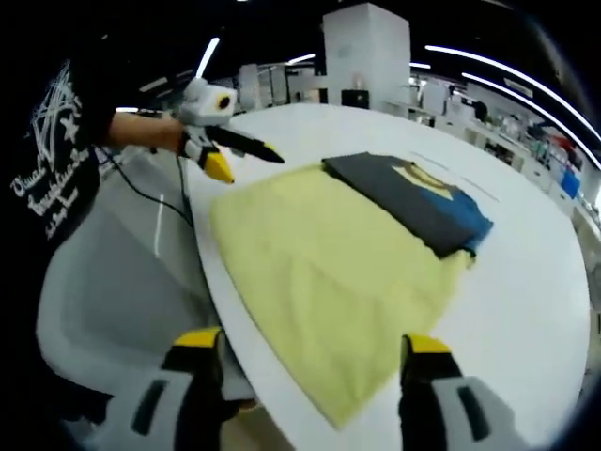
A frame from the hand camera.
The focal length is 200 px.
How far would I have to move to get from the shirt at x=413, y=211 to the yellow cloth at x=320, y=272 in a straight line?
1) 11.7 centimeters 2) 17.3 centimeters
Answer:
2)
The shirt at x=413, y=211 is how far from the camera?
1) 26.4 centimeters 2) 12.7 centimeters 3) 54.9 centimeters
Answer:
1)
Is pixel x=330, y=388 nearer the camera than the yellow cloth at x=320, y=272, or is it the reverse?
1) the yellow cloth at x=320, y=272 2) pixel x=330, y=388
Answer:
2)
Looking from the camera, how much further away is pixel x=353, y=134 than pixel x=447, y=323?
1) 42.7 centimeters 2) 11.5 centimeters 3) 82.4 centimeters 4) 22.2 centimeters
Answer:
1)
